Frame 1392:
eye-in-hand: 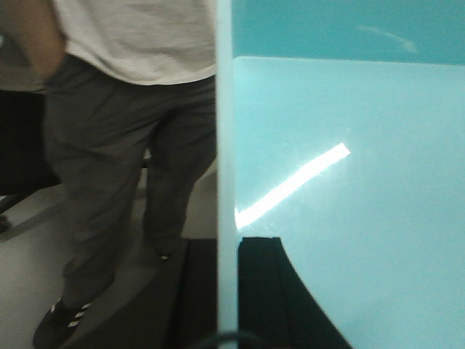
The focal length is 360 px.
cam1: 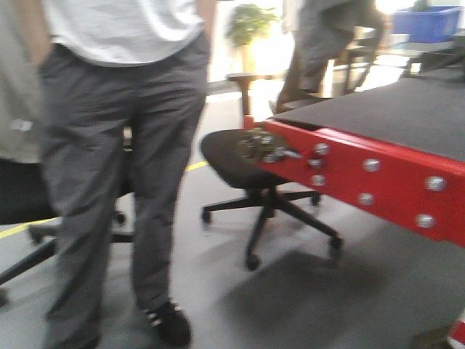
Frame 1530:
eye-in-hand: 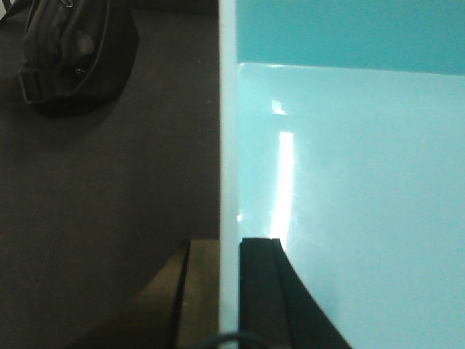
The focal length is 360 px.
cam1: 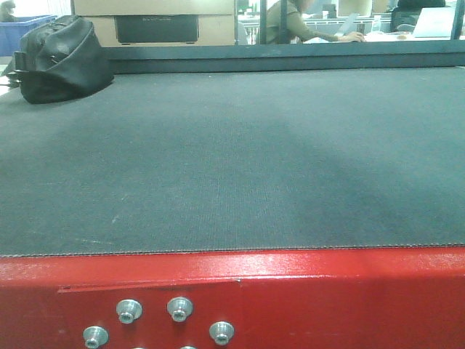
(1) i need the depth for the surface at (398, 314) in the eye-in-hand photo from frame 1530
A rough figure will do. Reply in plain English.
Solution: It's roughly 8 inches from the lens.
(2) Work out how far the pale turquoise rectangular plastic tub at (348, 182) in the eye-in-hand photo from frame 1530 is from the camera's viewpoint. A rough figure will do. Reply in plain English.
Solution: 8 inches from the camera.
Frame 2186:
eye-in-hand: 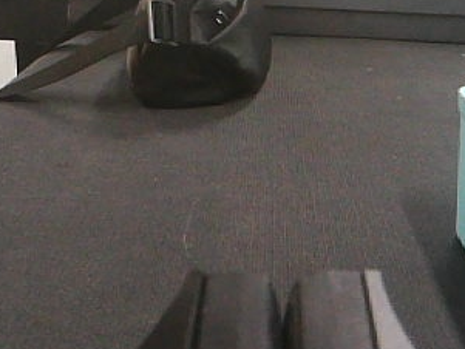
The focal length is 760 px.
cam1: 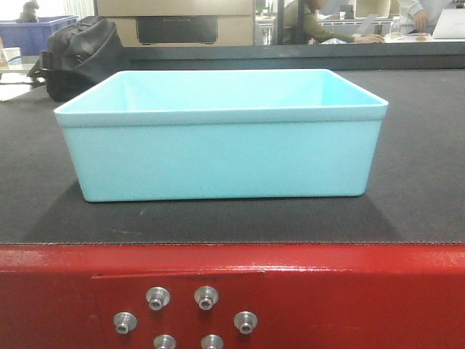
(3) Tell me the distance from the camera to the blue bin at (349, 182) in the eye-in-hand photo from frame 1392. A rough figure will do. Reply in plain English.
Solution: That's 8 inches.
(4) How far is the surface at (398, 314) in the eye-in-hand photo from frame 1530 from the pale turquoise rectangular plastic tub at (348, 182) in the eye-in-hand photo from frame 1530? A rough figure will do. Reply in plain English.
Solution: Roughly 3 inches.
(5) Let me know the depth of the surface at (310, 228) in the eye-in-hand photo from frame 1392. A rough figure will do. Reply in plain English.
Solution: 8 inches, roughly.
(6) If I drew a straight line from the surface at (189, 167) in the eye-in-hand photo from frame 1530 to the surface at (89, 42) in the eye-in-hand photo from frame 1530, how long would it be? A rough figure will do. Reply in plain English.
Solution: I'd say 9 inches.
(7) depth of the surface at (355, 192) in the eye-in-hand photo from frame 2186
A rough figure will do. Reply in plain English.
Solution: I'd say 23 inches.
